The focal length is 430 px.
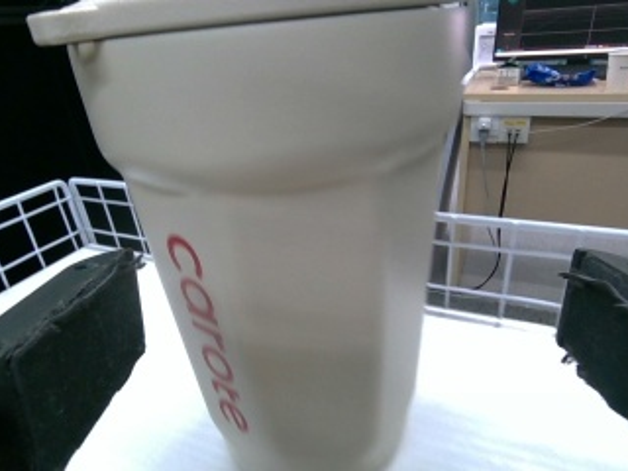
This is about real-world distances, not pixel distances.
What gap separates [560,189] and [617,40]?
61.0 centimetres

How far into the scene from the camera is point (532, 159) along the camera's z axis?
134.2 centimetres

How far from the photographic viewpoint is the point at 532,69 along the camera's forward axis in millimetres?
1423

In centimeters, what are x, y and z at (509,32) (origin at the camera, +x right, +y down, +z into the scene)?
(72.1, -75.1, 156.6)

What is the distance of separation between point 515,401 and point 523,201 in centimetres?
140.0

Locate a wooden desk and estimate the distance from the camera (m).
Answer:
(587,148), 1.270 m

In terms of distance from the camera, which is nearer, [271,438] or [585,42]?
[271,438]

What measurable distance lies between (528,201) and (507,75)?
46.7 cm

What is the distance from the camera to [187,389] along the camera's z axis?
19.1cm

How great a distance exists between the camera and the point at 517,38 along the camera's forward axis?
5.144 feet

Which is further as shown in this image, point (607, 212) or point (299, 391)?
point (607, 212)

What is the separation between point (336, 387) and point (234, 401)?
3.0 cm

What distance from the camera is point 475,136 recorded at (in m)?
1.364

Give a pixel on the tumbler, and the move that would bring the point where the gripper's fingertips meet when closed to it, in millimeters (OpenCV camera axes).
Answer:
(291, 244), offset (-14, -4, -18)

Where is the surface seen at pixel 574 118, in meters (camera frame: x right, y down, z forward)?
(0.765, -0.344, 1.248)

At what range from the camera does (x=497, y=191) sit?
4.699ft

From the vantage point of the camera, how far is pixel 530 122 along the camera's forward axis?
1.293 meters

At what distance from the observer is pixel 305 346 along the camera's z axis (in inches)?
4.20

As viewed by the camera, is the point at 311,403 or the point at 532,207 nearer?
the point at 311,403
